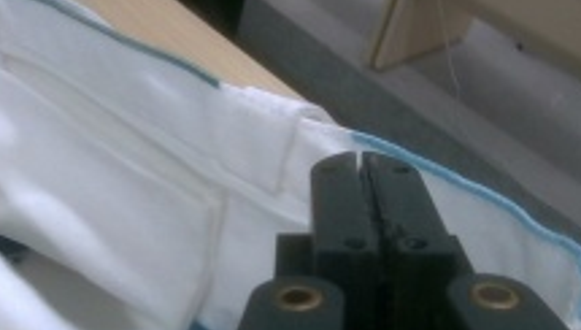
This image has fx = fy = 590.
farther from viewpoint the spot at 498,320 vs the spot at 325,179: The spot at 325,179.
distance from camera to the spot at 395,133: 176.7 cm.
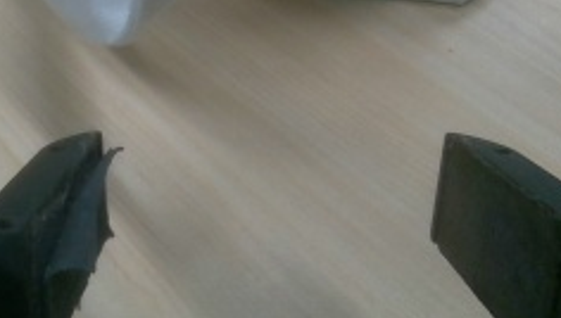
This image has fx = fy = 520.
distance from camera to the spot at 36,17: 17.4 cm.
